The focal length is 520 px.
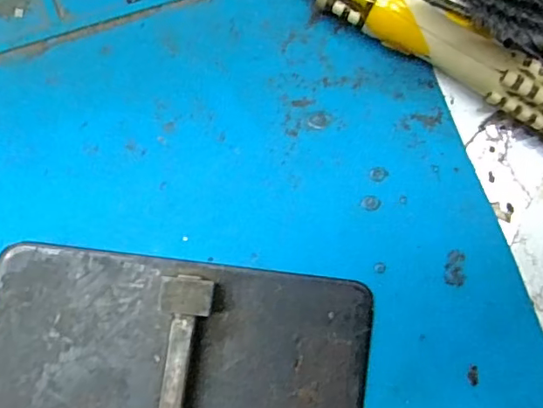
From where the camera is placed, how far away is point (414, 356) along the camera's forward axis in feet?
0.377

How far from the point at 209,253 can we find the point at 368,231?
0.037 meters

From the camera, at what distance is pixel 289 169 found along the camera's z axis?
4.76 inches

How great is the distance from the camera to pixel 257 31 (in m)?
0.125

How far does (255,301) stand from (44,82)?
6.7cm

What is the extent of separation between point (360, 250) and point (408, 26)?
0.168 ft

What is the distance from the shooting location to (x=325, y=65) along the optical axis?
0.125m

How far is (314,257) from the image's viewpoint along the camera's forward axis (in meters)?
0.119

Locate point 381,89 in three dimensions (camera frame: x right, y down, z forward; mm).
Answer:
(26, -27, 124)

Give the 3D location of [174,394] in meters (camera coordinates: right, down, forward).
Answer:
(-0.019, 0.037, 0.104)

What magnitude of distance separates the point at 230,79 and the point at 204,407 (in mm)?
73

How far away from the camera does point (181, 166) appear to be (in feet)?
0.396

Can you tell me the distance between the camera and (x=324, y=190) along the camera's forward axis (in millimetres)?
121

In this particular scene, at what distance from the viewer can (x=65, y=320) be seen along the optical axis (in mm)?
113

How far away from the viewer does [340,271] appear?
11.8 cm

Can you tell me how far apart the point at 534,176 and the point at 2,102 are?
0.124m

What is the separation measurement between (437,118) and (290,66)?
0.037 metres

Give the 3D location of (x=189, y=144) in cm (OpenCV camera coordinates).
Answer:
(-1.8, -1.3, 12.1)
